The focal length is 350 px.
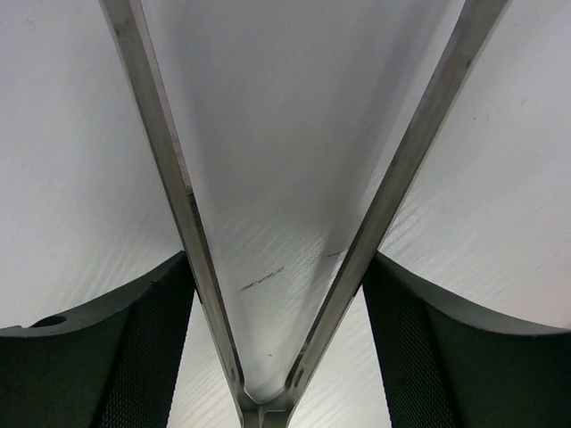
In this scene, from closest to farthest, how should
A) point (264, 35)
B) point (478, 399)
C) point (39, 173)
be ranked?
point (478, 399)
point (264, 35)
point (39, 173)

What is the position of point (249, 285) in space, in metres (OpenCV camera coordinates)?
(-0.017, 0.032, 0.159)

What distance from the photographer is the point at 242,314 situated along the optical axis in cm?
16.6

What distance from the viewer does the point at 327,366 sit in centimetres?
18.0

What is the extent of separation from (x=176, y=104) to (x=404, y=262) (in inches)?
4.45

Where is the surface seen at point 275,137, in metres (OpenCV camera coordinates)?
(-0.004, -0.029, 0.131)

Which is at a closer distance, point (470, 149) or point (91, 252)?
point (470, 149)

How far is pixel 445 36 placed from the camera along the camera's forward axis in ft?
0.38

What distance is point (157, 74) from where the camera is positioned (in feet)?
0.40

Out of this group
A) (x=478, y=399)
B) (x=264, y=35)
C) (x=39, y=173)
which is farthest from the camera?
(x=39, y=173)

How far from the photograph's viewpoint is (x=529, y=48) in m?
0.12

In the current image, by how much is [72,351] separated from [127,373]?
0.084ft

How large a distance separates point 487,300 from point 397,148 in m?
0.09

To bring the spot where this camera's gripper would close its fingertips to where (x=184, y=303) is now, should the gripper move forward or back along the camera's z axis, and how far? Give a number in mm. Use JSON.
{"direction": "back", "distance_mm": 19}

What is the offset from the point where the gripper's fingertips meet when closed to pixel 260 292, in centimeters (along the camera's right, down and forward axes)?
(-0.9, 1.7, 1.1)

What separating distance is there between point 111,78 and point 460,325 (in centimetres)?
13.1

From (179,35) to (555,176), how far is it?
15.0 centimetres

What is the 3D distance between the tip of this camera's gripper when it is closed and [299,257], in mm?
9

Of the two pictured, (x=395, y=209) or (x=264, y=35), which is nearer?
(x=264, y=35)

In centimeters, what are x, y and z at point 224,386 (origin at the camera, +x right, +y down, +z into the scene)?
(-3.3, 9.2, 18.7)

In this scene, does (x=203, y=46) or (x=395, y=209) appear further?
(x=395, y=209)

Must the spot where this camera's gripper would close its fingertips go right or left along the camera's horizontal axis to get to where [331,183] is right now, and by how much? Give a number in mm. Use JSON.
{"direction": "right", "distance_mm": 21}

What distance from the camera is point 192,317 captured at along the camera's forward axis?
167 millimetres

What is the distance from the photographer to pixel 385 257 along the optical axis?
134mm

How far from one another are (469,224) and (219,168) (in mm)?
105

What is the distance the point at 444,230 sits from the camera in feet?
0.48

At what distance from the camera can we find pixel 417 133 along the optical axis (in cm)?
12.9
